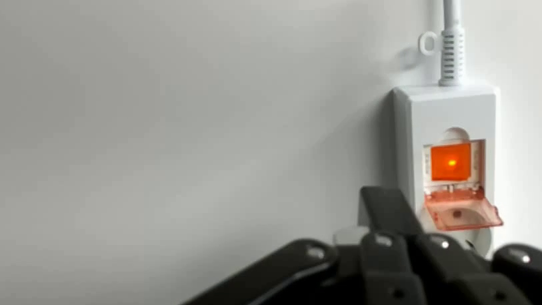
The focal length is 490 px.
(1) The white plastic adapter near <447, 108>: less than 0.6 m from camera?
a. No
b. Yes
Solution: b
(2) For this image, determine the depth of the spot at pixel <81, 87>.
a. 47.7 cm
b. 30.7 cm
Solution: b
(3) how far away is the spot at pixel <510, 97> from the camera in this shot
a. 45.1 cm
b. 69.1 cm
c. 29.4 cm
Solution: c
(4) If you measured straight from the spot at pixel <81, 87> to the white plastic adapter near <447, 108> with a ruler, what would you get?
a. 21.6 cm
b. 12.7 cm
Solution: a
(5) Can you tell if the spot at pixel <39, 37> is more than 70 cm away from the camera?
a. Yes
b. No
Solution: b
